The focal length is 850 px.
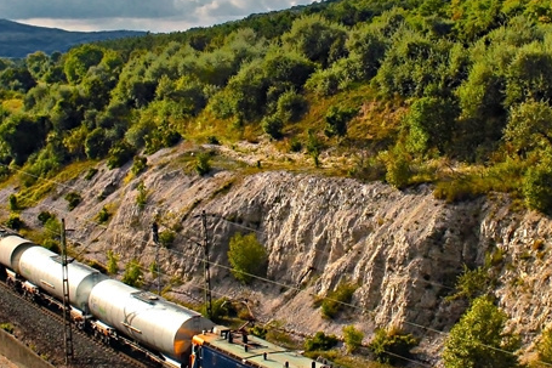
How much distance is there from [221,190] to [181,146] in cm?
1217

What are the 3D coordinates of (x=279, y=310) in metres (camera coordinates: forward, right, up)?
(47.07, 0.24, -6.87)

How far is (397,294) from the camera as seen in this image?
41.6 metres

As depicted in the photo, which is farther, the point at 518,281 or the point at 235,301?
the point at 235,301

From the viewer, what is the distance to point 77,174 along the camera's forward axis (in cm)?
7708

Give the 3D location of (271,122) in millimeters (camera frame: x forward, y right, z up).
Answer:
(61690, -328, 4525)

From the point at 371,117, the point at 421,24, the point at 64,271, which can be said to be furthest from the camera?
the point at 421,24

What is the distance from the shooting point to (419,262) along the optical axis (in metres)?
41.5

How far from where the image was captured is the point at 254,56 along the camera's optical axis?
2908 inches

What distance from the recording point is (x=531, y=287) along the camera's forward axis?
37943mm

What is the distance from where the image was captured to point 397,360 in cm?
3935

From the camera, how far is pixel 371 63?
6139 cm

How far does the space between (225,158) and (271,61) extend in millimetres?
9823

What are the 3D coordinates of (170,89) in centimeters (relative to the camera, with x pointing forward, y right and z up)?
(7933, -978, 885)

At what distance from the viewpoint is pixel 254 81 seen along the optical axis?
217ft

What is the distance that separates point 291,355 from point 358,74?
31.4 metres

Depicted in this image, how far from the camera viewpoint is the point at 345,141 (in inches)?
2154

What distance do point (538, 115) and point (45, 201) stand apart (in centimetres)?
4737

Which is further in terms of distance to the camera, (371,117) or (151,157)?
(151,157)

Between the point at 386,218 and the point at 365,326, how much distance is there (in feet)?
19.8

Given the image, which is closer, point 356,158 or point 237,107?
point 356,158

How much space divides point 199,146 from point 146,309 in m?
26.4

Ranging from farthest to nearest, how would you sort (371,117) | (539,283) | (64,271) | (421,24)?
(421,24) > (371,117) > (64,271) > (539,283)
